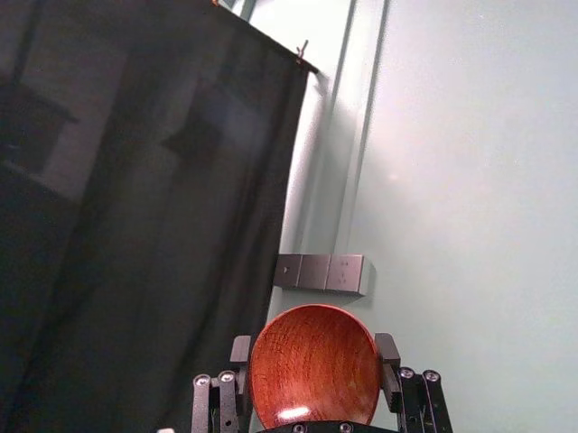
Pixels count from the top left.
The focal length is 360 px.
What's the spatial distance between pixel (x=340, y=299) and pixel (x=33, y=36)?
(a) 1302 mm
(b) 850 mm
(c) 1994 mm
(b) 850 mm
Which one is closer to the lens, pixel (x=360, y=20) or pixel (x=471, y=57), in this image?
(a) pixel (x=471, y=57)
(b) pixel (x=360, y=20)
(a) pixel (x=471, y=57)
Pixel (x=322, y=275) is less than 500 mm from camera, true?
(a) No
(b) Yes
(a) No
